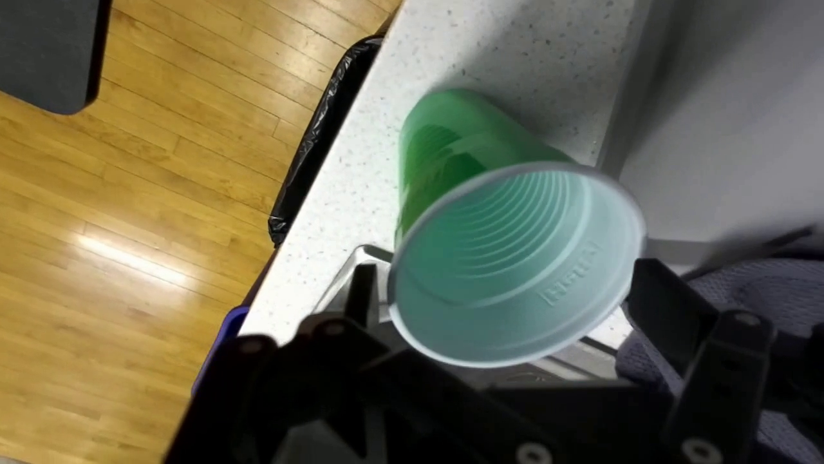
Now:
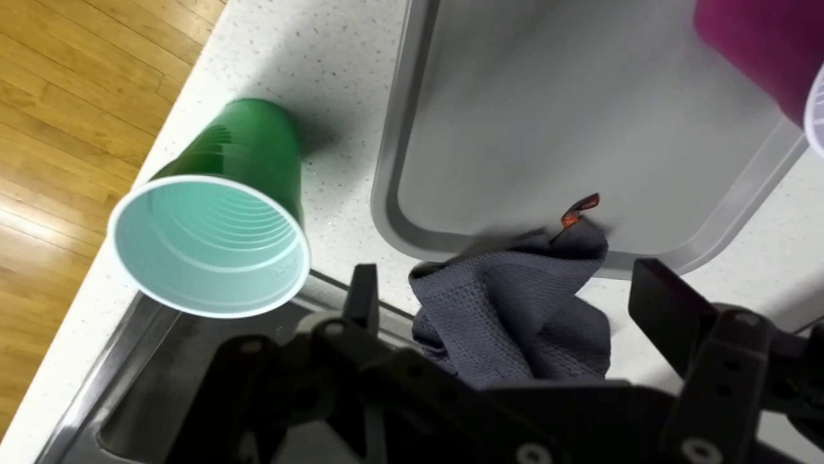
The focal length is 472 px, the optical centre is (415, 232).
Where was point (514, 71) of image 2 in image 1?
[801, 3]
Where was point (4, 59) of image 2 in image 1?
[144, 120]
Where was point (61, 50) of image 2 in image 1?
[190, 106]
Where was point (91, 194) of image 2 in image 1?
[217, 238]
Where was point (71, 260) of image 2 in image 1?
[200, 303]
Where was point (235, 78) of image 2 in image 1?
[425, 62]
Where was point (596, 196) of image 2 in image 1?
out of view
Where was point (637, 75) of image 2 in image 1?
out of view
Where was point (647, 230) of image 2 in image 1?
out of view
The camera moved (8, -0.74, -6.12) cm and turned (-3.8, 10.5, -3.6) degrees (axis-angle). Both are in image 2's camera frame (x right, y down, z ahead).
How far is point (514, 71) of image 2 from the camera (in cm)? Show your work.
Match in image 1: (801, 3)
Lens distortion: small
With the camera's turn undone = (801, 3) rotated by (3.8, -10.5, 3.6) degrees = (696, 14)
Shift in x = 696 − 514 = 182 px
Pixels from centre = 696 − 415 = 281 px
Depth = (focal length × move right − pixels from centre × move ahead) ÷ shift = (472 × 8 − 281 × (-6.12)) ÷ 182 = (3776 − (-1719.72)) ÷ 182 = 5495.72 ÷ 182 = 30.2 cm
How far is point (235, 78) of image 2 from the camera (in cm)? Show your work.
Match in image 1: (425, 62)
Lens distortion: small
With the camera's turn undone = (425, 62) rotated by (3.8, -10.5, 3.6) degrees = (349, 22)
Shift in x = 349 − 235 = 114 px
Pixels from centre = 349 − 415 = -66 px
Depth = (focal length × move right − pixels from centre × move ahead) ÷ shift = (472 × 8 − (-66) × (-6.12)) ÷ 114 = (3776 − 403.92) ÷ 114 = 3372.08 ÷ 114 = 29.6 cm
